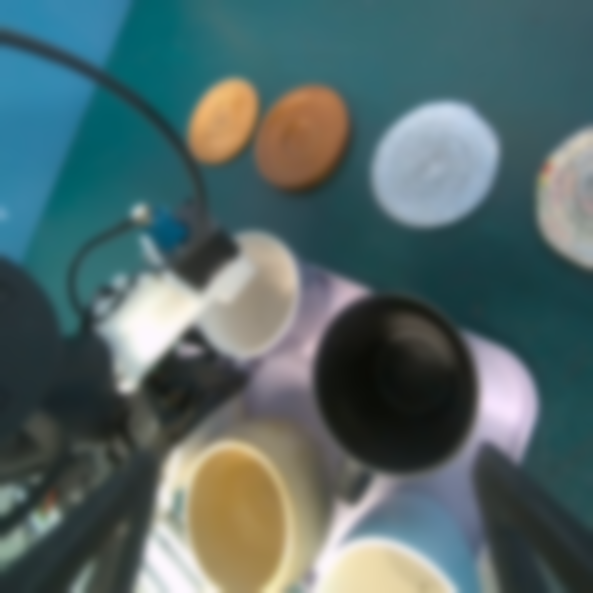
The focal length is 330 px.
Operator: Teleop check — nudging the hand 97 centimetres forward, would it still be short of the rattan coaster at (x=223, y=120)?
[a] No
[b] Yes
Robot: a
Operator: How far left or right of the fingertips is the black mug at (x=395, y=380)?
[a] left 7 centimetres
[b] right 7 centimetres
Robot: b
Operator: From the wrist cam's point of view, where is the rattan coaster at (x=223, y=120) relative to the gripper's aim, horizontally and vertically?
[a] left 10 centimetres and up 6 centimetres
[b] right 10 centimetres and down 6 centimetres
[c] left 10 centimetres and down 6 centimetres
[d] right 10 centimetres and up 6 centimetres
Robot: a
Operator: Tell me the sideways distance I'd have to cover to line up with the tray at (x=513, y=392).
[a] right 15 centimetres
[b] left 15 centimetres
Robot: a
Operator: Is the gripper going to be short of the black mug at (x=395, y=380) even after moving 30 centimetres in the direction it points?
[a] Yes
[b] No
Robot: b
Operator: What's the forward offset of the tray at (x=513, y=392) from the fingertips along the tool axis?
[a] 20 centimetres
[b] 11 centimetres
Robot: b
